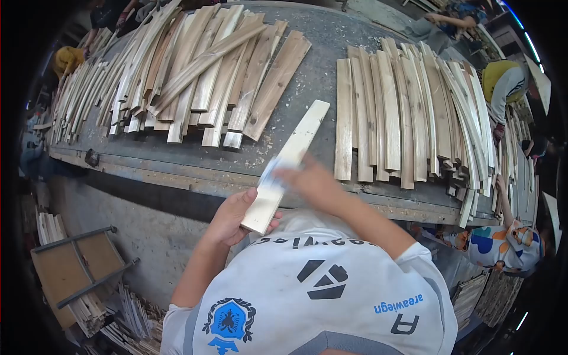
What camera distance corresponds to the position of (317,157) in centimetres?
54.0

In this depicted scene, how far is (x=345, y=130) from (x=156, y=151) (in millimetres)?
648

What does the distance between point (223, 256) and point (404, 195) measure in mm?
600

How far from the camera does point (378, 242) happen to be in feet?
1.048

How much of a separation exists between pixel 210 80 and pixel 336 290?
537 mm

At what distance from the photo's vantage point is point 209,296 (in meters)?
0.171

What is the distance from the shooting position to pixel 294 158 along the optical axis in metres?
0.379

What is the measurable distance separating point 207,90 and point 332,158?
16.24 inches

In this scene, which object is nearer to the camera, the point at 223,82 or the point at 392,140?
the point at 223,82

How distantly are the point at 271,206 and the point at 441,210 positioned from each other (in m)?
0.728

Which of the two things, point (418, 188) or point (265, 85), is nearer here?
point (265, 85)

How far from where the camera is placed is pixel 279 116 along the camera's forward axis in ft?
1.755

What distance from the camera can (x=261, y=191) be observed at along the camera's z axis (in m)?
0.328

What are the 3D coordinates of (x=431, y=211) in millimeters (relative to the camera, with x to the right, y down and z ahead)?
(562, 98, 581)

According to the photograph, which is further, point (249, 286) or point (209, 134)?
point (209, 134)

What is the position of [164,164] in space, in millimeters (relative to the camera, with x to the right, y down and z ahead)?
(-446, -79, 504)

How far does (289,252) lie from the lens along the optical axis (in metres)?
0.226

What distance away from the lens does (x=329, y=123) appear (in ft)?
1.795

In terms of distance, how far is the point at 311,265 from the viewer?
0.697 ft

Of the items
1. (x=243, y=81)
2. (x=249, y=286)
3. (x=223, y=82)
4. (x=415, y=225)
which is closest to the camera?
(x=249, y=286)

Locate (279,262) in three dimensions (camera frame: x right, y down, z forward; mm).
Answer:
(-18, 92, 208)

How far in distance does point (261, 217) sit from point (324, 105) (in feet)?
1.331

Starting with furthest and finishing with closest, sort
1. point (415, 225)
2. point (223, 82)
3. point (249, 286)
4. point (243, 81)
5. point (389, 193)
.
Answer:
point (415, 225), point (389, 193), point (243, 81), point (223, 82), point (249, 286)
